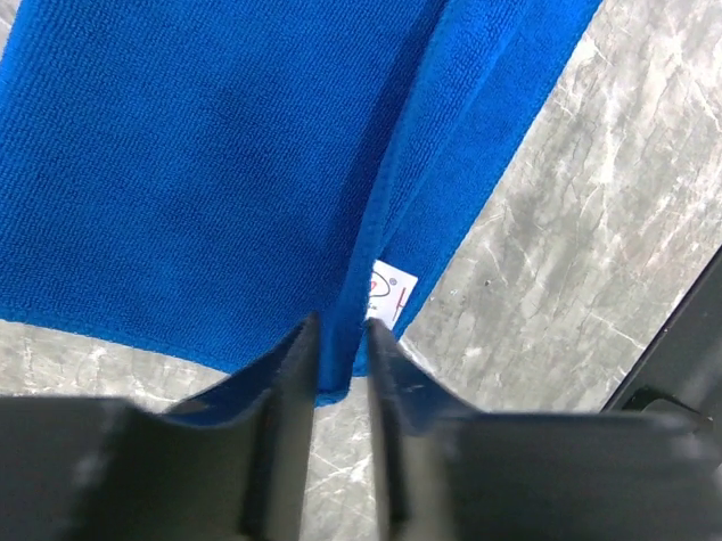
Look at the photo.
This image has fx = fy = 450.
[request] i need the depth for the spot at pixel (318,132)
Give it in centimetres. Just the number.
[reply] 14.2
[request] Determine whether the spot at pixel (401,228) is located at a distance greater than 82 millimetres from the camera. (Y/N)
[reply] Y
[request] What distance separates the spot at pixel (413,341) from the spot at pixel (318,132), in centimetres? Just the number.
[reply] 9.8
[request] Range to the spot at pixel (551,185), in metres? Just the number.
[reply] 0.184
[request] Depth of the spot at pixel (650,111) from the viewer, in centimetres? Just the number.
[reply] 18.5
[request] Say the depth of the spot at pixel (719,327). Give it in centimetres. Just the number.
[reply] 24.7
